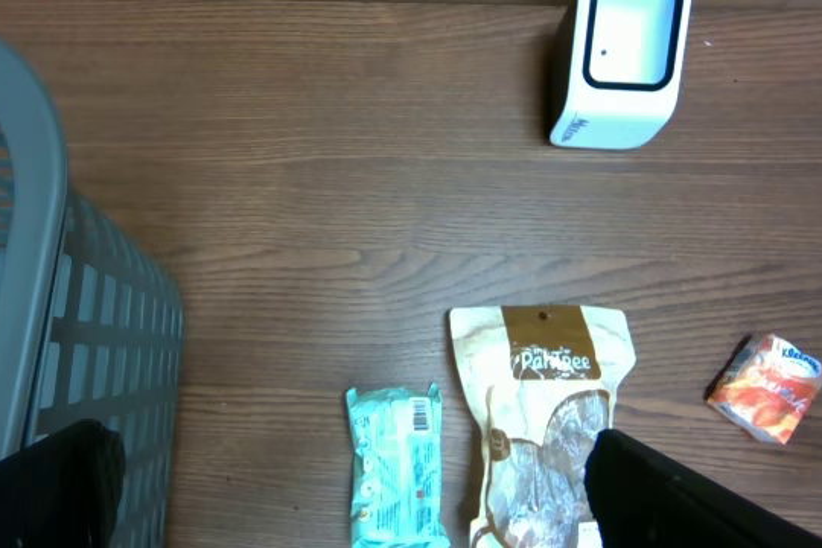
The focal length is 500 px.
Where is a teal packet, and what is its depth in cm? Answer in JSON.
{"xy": [395, 416], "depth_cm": 39.5}
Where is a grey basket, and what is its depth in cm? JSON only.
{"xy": [22, 309], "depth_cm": 13.1}
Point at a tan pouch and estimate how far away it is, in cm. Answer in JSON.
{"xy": [547, 356], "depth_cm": 39.0}
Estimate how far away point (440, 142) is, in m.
0.46
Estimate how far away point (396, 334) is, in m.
0.43
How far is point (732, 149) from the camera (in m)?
0.45
